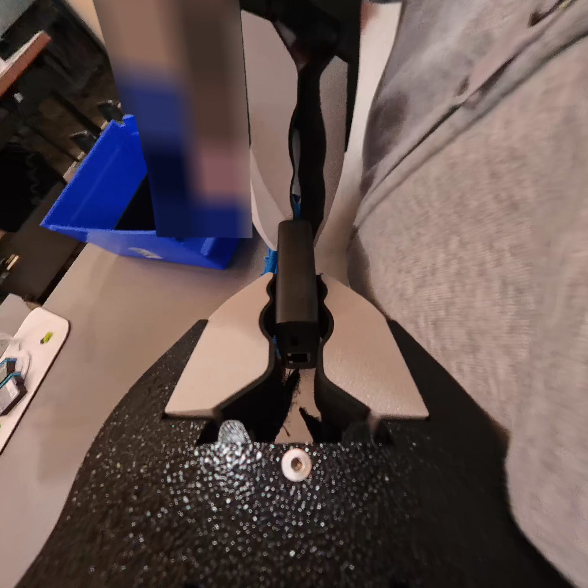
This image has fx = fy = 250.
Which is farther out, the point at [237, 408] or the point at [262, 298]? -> The more distant is the point at [262, 298].
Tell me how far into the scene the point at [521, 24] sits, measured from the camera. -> About 7.1 cm.
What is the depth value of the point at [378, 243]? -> About 11.9 cm from the camera.
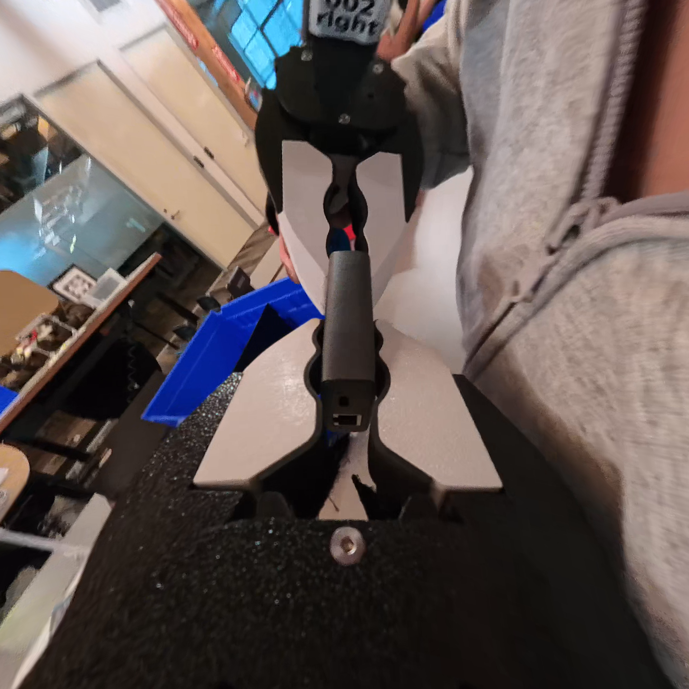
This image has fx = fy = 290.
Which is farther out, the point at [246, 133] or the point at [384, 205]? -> The more distant is the point at [246, 133].
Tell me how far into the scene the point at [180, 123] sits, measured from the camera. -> About 390.4 cm.
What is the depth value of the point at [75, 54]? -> About 311.1 cm from the camera.
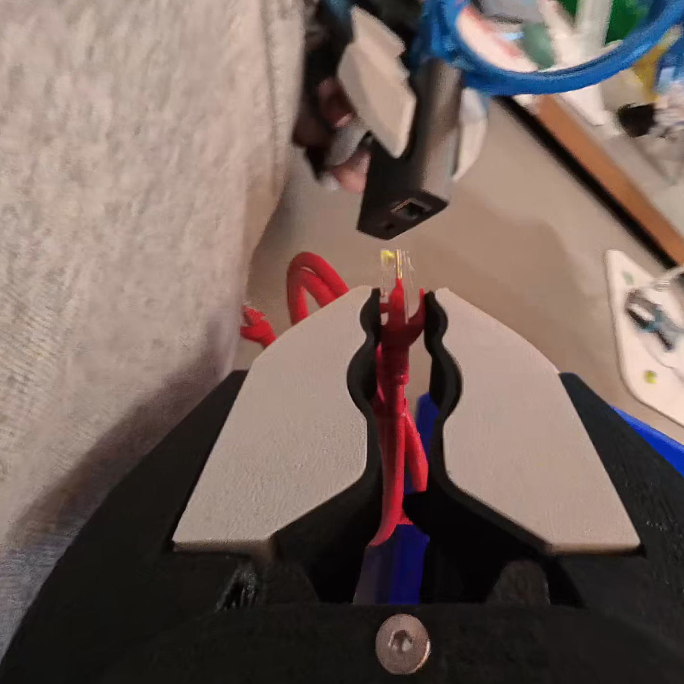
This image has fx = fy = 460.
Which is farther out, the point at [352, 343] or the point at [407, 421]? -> The more distant is the point at [407, 421].
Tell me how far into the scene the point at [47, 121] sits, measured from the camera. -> About 8.6 cm.
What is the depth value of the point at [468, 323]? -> About 10.6 cm from the camera.
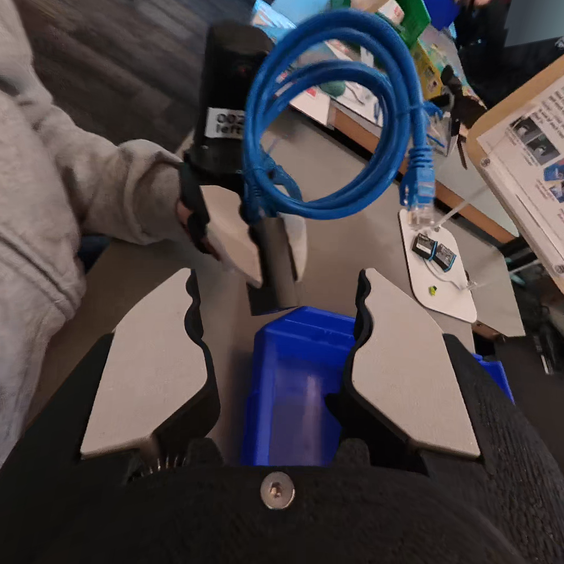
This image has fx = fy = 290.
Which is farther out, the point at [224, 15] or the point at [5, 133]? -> The more distant is the point at [224, 15].
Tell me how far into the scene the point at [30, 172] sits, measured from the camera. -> About 18.4 cm.
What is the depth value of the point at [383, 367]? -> About 7.7 cm from the camera.
